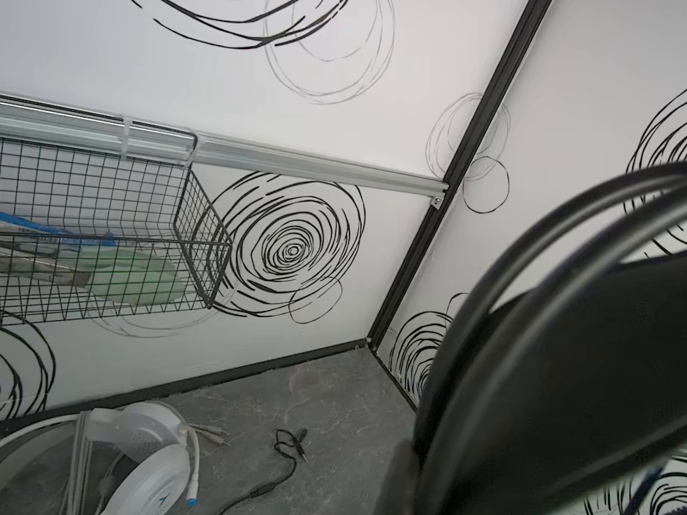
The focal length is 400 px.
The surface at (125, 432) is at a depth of 62.9 cm.
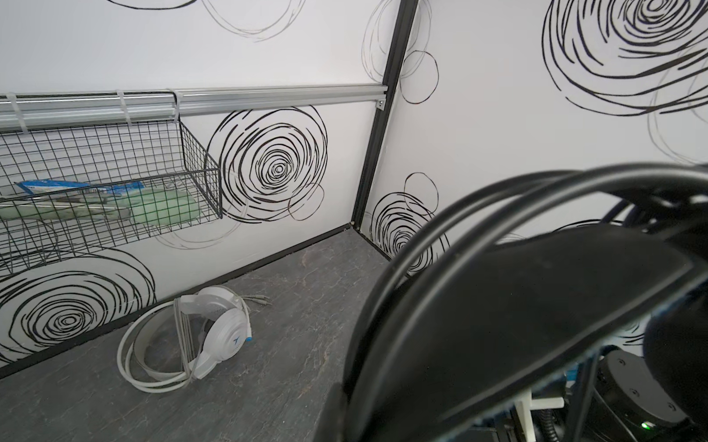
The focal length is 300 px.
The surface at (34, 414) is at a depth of 47.1 cm.
